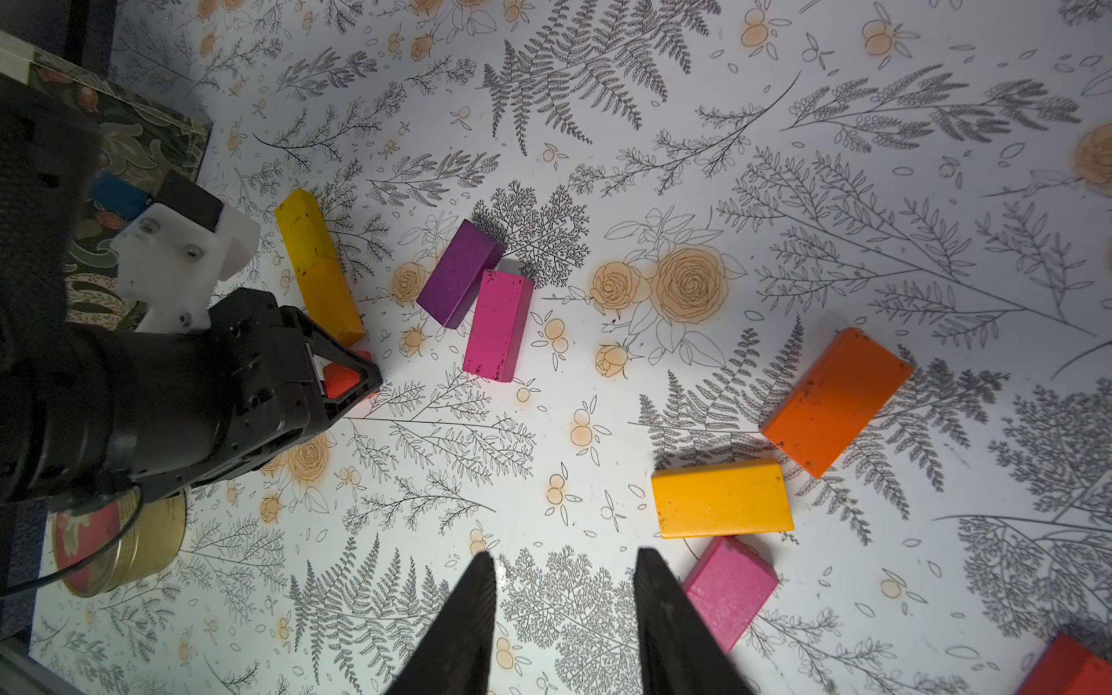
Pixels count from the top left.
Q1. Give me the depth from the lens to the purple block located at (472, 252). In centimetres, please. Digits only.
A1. 24.2

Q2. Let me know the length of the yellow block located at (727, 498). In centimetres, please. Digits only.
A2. 5.9

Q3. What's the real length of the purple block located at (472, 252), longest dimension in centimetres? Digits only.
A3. 5.8

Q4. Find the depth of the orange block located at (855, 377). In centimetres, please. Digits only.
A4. 17.3

